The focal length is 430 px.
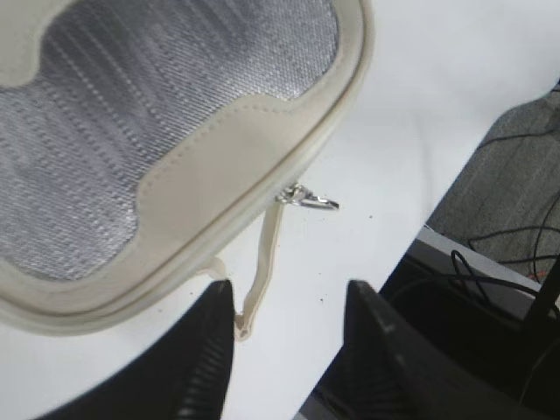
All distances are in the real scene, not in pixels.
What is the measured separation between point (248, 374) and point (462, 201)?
102.8cm

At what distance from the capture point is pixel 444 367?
0.078 m

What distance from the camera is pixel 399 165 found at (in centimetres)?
31.0

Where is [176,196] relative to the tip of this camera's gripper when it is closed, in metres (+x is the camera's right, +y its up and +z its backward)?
(-0.037, 0.035, -0.021)

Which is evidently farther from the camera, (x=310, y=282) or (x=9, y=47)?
(x=310, y=282)

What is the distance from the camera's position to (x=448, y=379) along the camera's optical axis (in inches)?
2.89

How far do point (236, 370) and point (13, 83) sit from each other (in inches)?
8.47

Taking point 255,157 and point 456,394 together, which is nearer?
point 456,394

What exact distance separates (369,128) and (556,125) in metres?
1.185

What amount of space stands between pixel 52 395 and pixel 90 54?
0.713ft

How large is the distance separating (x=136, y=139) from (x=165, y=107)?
0.014 m

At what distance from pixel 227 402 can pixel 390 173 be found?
0.622 feet

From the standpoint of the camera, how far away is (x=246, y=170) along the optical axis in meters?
0.143

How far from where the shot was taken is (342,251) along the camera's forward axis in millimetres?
299

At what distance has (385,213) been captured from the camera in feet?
1.006

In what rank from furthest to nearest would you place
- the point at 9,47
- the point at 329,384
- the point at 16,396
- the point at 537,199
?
the point at 537,199, the point at 329,384, the point at 16,396, the point at 9,47

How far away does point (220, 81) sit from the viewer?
144mm

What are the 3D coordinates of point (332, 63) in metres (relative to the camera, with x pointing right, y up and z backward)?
(0.018, 0.045, -0.148)

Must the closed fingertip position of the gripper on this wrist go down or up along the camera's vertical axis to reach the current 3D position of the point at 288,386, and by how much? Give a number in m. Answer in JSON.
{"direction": "down", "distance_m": 0.091}

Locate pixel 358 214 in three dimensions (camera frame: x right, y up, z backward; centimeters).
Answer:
(5.5, -1.3, -30.2)

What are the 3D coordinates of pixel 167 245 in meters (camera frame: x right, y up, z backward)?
(-0.037, -0.016, -0.141)

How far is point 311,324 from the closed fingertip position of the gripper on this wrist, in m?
0.181

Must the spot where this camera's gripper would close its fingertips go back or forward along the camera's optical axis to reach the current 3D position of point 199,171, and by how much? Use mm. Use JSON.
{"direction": "forward", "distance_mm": 22}

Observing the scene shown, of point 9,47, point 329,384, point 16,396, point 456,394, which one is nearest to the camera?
point 456,394

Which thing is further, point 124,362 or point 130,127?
point 124,362

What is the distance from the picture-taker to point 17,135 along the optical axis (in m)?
0.136

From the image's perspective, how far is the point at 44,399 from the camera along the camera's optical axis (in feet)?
0.848
